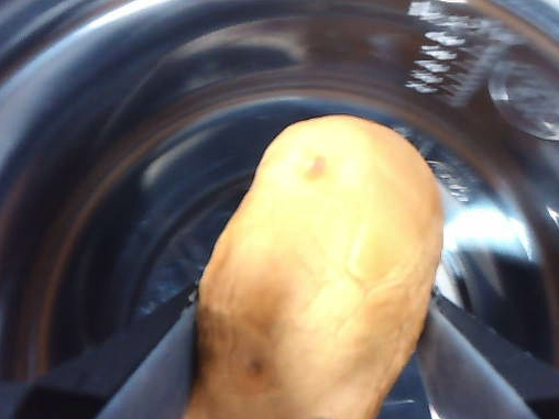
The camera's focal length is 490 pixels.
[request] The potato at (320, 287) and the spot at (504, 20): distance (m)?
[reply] 0.093
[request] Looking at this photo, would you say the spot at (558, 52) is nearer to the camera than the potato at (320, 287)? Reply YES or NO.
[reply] NO.
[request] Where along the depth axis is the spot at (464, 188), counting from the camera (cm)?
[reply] 17.5
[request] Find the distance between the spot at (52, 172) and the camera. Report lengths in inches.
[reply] 6.6
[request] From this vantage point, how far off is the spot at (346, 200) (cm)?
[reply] 9.7
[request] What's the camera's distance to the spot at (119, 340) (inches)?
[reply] 3.8
